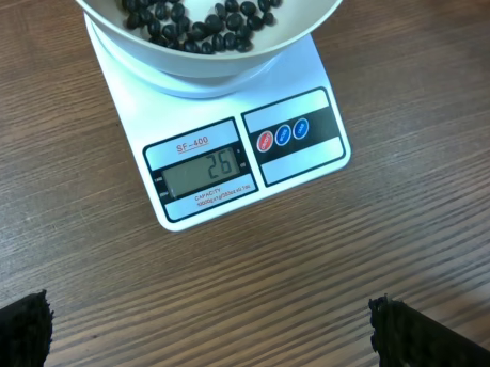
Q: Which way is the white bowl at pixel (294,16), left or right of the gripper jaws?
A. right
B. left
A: A
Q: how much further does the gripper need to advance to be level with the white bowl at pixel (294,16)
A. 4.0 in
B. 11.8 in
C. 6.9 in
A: C
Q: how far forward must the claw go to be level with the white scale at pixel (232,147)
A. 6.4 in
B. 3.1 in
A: A
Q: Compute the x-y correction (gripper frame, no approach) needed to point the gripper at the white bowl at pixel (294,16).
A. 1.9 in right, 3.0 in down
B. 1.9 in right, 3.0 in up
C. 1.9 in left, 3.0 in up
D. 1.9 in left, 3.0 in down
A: B
